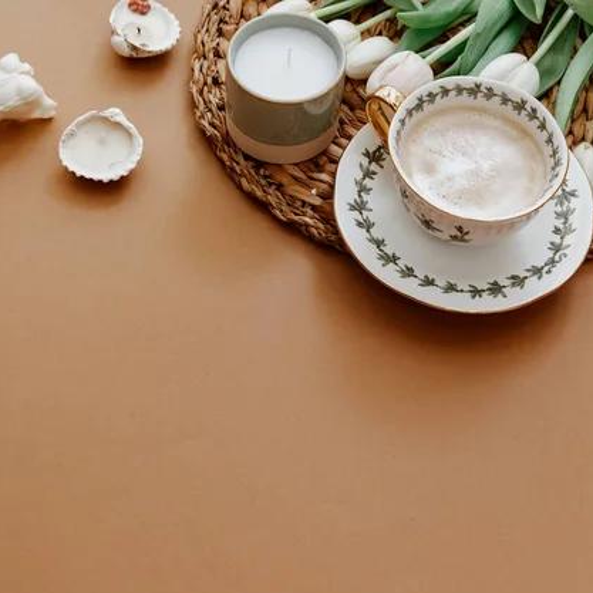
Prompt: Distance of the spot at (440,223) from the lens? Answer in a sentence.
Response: The photo places the spot at (440,223) at a depth of 81.7cm.

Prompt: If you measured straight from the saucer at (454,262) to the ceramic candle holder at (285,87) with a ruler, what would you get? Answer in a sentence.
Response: distance from the saucer at (454,262) to the ceramic candle holder at (285,87) is roughly 14.1cm

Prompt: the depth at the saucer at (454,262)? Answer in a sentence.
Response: The distance between the lens and the saucer at (454,262) is 84.0cm.

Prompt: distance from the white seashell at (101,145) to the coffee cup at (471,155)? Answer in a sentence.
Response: The actual distance between the white seashell at (101,145) and the coffee cup at (471,155) is close to 22.6cm.

